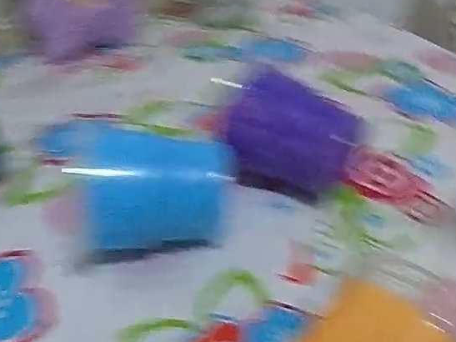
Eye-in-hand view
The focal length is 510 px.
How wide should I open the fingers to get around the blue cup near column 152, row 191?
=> 7.6 cm.
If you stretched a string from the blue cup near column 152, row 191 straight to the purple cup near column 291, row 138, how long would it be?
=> 8.6 cm.
